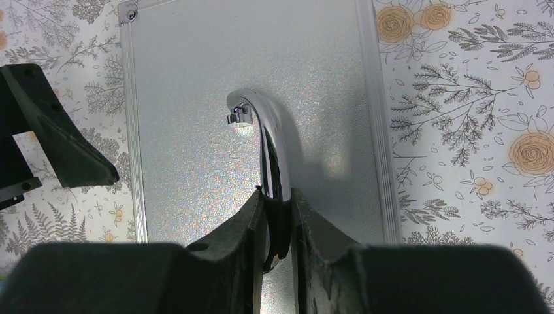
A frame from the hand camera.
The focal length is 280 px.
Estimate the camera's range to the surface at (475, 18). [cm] 27.2
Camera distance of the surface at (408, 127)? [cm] 28.7
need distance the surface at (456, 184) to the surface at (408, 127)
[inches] 2.8
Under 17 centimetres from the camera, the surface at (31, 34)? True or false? false
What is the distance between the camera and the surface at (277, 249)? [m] 0.134
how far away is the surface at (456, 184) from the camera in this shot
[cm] 27.5
